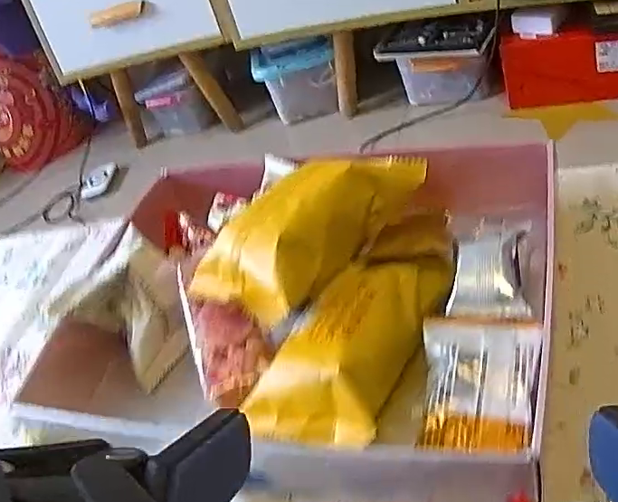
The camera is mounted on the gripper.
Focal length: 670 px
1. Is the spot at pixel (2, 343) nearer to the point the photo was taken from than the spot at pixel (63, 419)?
no
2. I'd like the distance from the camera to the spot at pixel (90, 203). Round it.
123 cm
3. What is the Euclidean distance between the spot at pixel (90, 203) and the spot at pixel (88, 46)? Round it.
29 cm
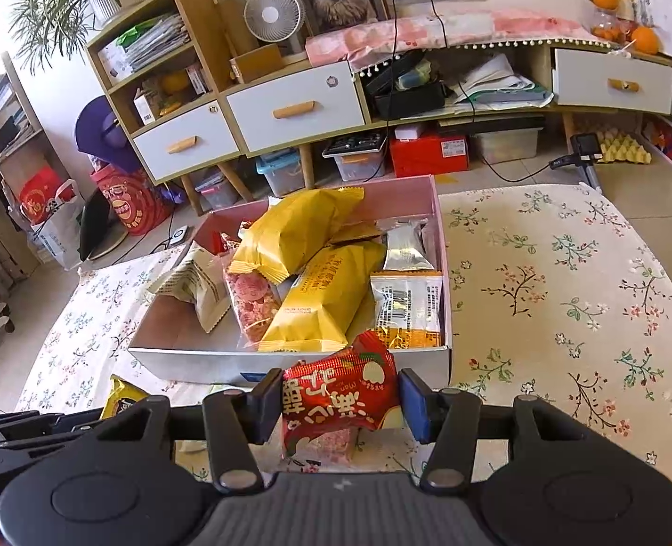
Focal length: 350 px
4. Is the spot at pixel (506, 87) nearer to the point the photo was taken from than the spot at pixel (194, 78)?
yes
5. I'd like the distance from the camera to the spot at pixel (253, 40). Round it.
89 cm
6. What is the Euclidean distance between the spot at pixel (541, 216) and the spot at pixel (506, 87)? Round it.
70 cm
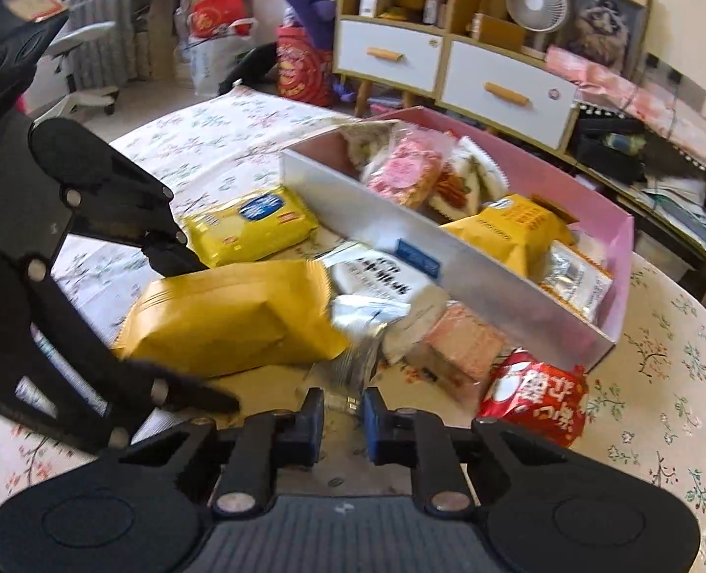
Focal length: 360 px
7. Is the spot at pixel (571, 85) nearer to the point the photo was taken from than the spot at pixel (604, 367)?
no
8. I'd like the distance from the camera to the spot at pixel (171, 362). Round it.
14 cm
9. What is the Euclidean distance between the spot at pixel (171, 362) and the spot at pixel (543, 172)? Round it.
34 cm
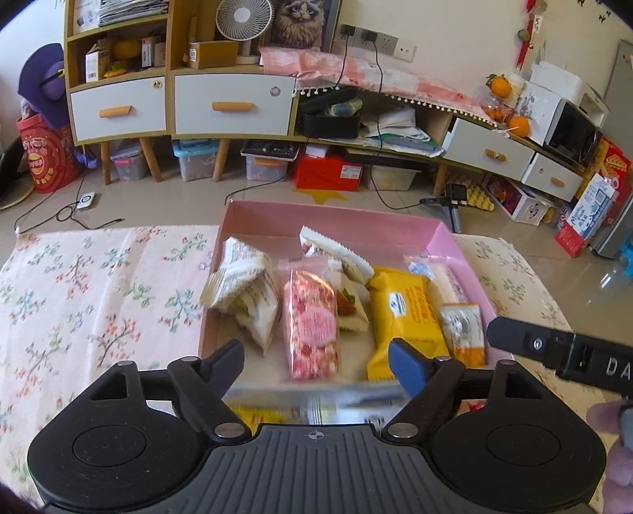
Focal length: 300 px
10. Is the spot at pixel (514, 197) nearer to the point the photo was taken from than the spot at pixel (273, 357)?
no
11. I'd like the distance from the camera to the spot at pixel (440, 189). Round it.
112 cm
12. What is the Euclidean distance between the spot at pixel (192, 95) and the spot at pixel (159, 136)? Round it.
24 cm
